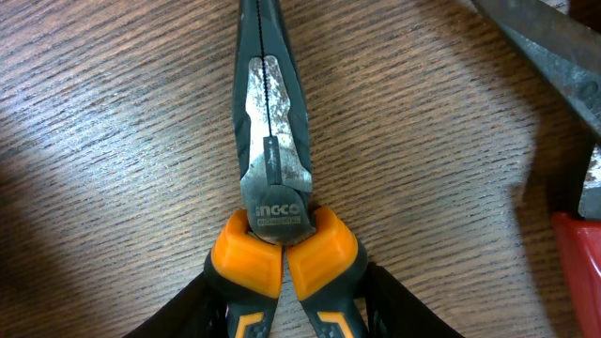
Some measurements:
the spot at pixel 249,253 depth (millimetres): 74
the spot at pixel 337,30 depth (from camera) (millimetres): 75
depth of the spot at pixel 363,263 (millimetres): 79
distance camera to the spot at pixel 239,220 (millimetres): 79
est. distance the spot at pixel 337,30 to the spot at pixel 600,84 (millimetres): 58
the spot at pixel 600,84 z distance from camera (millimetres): 65
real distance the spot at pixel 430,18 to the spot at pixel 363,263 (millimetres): 63
